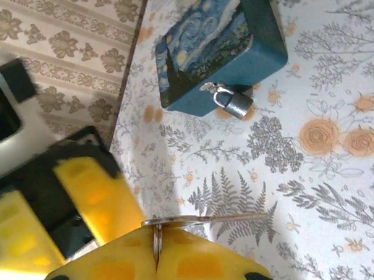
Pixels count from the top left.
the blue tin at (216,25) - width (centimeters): 18.6
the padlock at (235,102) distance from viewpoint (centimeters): 38.0
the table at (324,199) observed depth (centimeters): 29.0
